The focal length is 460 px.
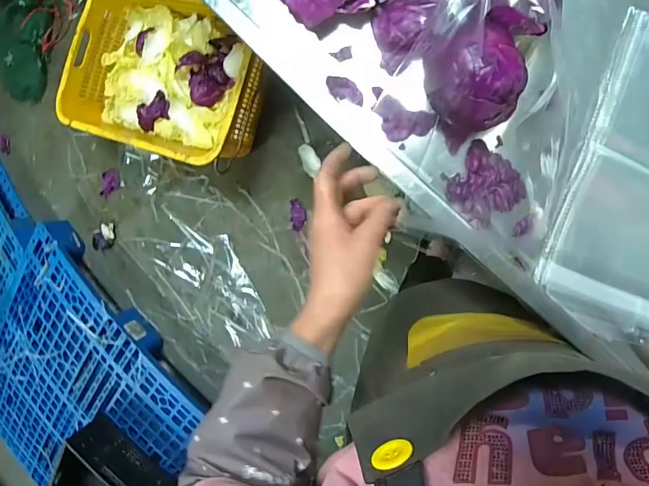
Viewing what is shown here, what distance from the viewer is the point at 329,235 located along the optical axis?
0.37m

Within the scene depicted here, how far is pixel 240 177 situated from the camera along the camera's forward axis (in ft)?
4.42

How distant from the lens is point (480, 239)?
43.9 centimetres

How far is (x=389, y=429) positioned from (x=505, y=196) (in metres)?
0.29

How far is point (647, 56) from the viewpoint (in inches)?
15.06

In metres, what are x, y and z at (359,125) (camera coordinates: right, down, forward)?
(0.035, -0.121, 0.459)

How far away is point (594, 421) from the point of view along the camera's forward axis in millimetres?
218

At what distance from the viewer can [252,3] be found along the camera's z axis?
487 millimetres

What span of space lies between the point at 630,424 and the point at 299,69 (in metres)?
0.44

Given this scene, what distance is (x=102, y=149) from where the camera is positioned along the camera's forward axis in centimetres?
143.8

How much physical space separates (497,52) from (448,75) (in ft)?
0.16

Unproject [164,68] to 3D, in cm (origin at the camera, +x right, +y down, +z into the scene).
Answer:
(-48.0, -46.6, 118.1)

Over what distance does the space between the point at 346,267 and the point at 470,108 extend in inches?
6.87

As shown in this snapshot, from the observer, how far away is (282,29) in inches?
18.83

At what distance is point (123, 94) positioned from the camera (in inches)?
48.89

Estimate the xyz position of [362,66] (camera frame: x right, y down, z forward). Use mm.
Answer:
(36, -189, 467)
